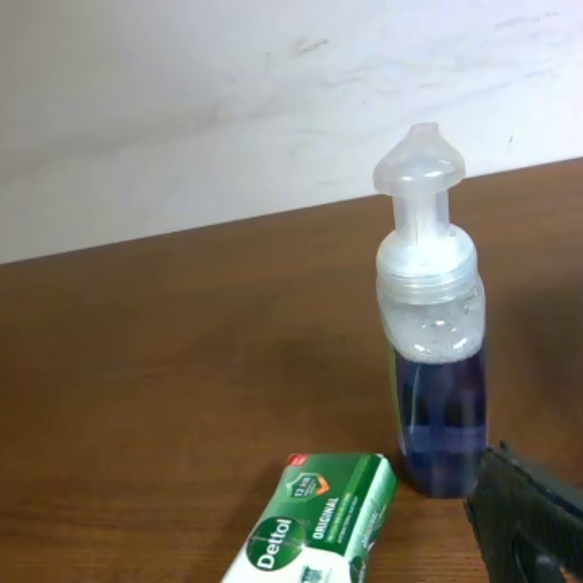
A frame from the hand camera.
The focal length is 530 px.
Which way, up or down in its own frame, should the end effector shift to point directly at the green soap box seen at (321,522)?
Move down.
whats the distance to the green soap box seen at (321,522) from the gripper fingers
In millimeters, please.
About 154 millimeters straight-line.
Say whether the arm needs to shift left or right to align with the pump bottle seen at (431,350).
Hmm, right.
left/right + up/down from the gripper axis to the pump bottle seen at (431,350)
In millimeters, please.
You'd move 87 millimeters to the right and 45 millimeters down.
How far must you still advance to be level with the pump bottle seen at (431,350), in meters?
Estimated 0.115 meters.
